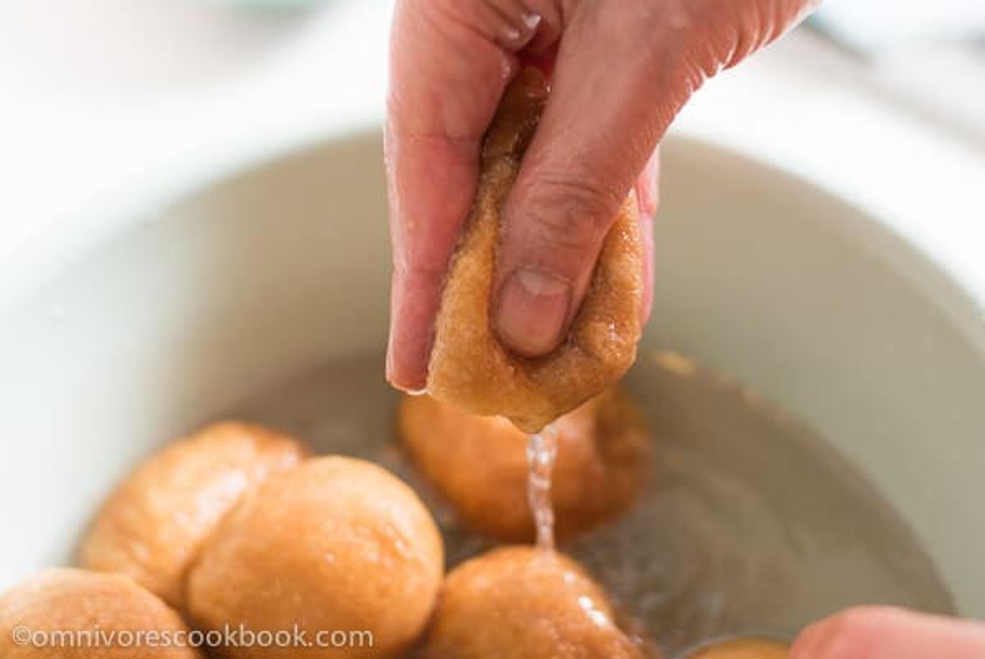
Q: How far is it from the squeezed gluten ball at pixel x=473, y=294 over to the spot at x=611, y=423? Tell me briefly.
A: I get 13.5cm.
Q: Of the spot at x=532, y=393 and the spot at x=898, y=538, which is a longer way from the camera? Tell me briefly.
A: That would be the spot at x=898, y=538.
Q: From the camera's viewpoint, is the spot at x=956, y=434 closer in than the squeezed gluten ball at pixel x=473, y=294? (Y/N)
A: N
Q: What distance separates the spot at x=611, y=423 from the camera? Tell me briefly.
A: It's roughly 50.1cm from the lens.
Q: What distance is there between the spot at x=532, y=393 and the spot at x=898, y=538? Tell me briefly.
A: Straight line: 14.5cm.
